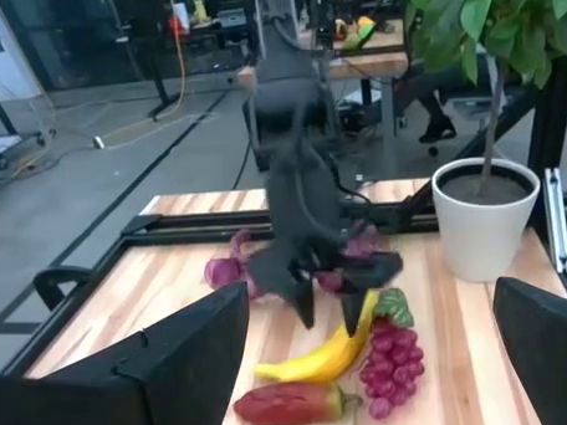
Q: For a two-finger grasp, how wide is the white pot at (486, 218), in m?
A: 0.122 m.
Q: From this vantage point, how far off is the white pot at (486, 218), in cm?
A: 49.0 cm.
